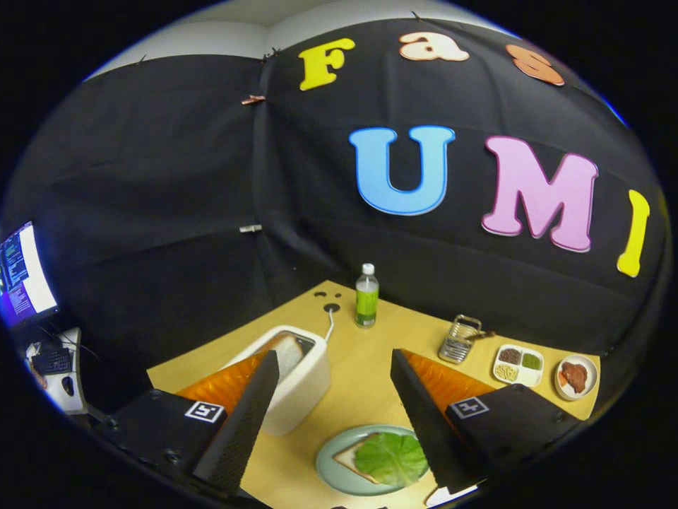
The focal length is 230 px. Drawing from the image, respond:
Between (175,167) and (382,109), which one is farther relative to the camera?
(175,167)

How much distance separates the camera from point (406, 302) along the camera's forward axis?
2.501ft

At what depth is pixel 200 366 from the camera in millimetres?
446

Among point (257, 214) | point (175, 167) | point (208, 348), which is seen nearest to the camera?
point (208, 348)

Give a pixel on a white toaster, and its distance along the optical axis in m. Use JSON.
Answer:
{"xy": [306, 378], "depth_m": 0.308}

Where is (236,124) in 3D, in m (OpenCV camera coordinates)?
(-0.464, -0.693, 0.827)

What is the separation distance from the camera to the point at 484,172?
1.610 feet

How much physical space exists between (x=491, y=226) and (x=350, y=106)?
62.7cm

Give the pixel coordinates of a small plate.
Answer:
(576, 377)

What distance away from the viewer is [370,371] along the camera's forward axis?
0.47 m

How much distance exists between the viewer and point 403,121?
567mm

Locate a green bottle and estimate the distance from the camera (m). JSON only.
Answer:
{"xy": [366, 296], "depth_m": 0.602}

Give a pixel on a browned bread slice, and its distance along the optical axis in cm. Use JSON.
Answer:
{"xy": [287, 348], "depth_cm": 35.8}

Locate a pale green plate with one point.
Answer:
(330, 463)

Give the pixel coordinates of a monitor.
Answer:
[23, 274]

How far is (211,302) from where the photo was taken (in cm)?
90.3

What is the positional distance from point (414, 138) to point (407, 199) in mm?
219

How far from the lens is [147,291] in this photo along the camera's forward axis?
0.68 metres

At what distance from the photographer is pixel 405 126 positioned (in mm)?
570

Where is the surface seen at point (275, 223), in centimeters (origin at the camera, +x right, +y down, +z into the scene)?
(-27.9, -15.6, 98.0)

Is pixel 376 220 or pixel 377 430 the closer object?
pixel 377 430

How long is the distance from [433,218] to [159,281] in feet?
3.36

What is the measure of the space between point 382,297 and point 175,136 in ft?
3.67
